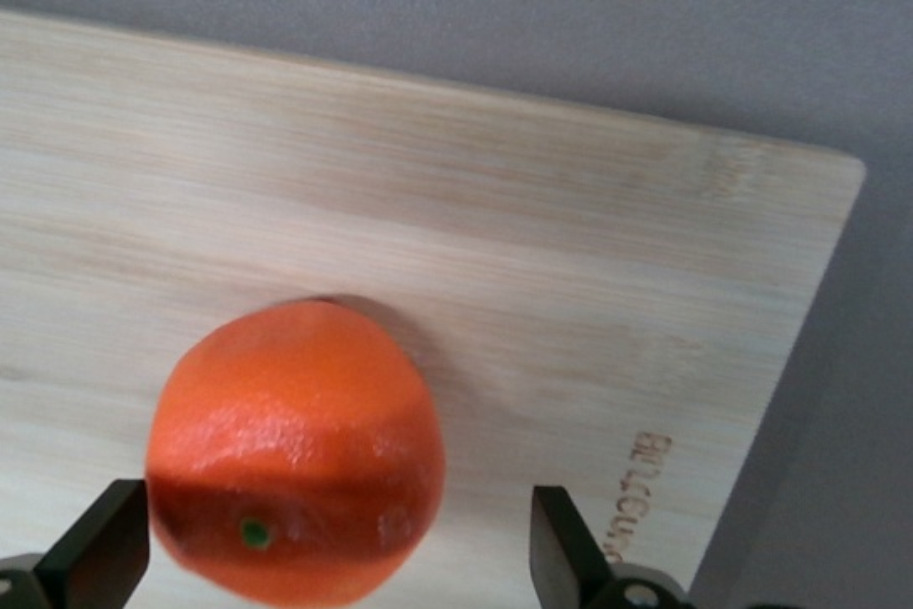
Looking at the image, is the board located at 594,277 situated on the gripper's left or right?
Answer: right
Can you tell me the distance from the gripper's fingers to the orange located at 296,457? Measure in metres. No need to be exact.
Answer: about 0.04 m
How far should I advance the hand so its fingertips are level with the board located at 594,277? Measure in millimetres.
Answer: about 14 mm
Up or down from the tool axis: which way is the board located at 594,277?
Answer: up
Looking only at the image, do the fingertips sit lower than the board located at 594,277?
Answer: yes
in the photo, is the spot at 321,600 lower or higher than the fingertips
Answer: lower
